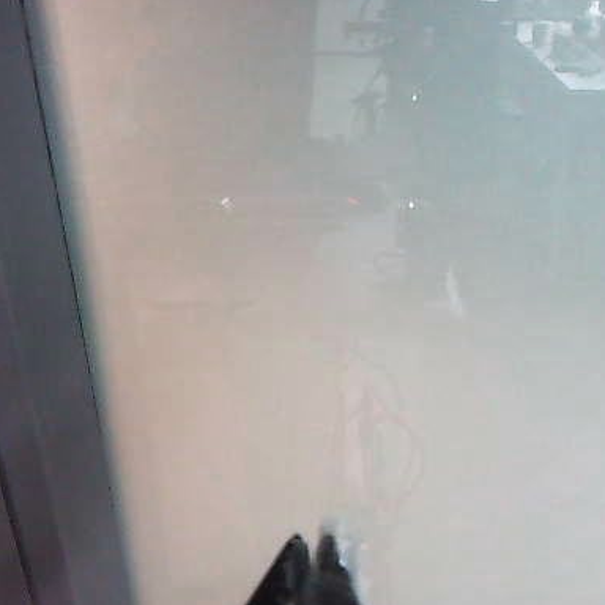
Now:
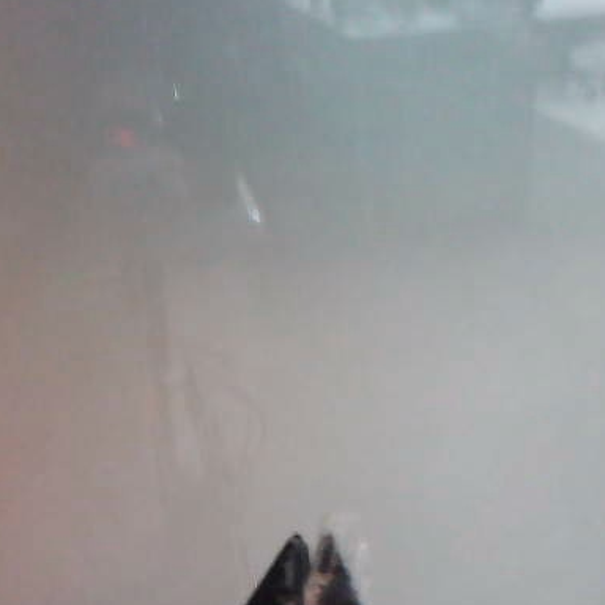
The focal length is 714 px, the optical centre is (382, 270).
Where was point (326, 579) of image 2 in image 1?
on the gripper
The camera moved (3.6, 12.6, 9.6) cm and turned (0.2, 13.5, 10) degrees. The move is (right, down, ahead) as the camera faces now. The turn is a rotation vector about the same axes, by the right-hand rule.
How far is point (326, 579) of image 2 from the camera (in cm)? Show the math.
In image 1: it moves with the camera, so can't triangulate
Estimated depth: about 8.7 cm
